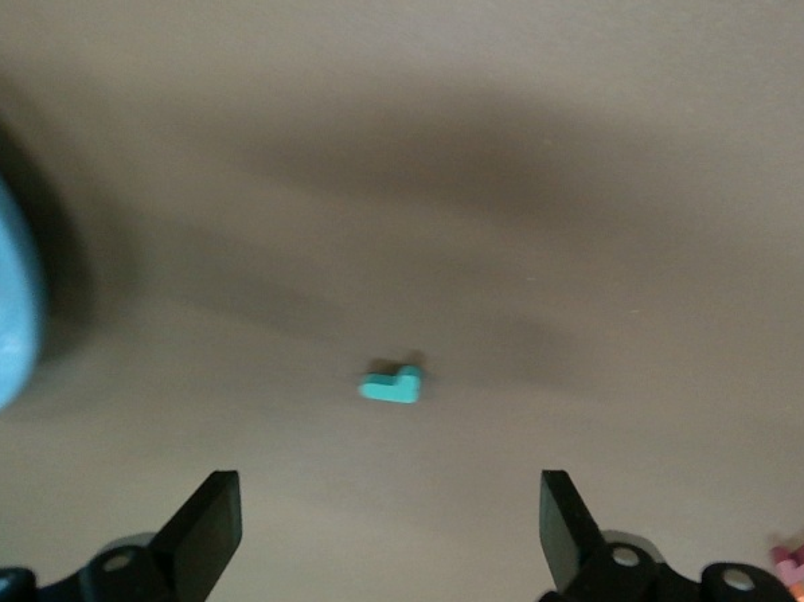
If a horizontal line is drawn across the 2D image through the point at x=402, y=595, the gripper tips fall above it.
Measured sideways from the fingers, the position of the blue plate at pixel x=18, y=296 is 15 centimetres to the left.
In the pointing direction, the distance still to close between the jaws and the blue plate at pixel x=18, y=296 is 5 centimetres.
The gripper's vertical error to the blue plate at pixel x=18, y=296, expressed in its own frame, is 5 centimetres up.
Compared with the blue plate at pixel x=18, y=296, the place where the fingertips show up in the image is lower.
